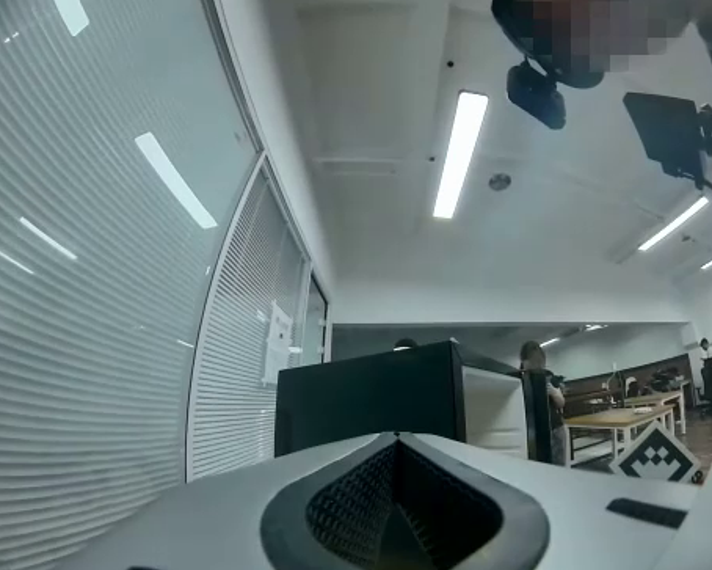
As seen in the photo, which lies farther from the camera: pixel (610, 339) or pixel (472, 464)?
Farther: pixel (610, 339)

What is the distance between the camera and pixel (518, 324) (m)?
Looks like 2.81 meters.

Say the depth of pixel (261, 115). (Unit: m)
Roughly 1.21 meters.

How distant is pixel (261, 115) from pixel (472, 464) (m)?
approx 1.64 meters

